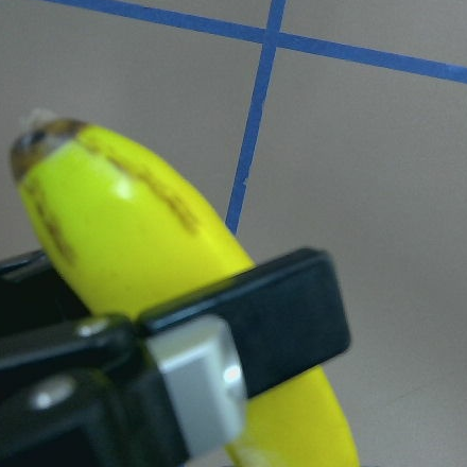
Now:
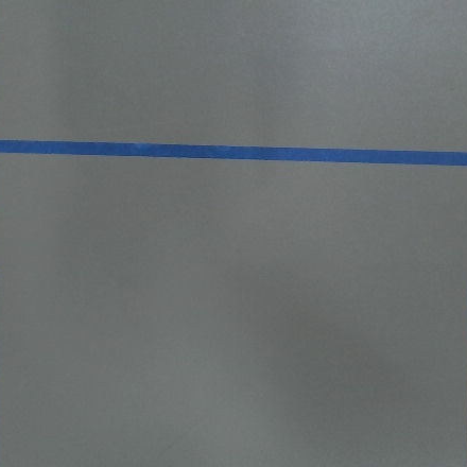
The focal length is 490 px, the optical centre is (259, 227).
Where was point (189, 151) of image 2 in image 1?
out of view
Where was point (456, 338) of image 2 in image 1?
out of view
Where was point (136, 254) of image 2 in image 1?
[415, 189]
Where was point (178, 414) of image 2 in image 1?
[419, 366]
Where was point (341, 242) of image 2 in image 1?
out of view
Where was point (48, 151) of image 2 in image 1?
[341, 56]
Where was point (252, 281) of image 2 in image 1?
out of view
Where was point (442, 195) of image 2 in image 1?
out of view
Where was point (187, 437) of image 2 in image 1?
[422, 391]
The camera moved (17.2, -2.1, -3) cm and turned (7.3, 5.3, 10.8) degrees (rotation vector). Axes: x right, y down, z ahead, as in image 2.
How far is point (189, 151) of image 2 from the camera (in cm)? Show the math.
Match in image 1: out of view, so can't triangulate
Estimated depth ≈ 38.1 cm
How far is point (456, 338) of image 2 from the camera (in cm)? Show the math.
Match in image 1: out of view, so can't triangulate
Estimated depth ≈ 37.7 cm
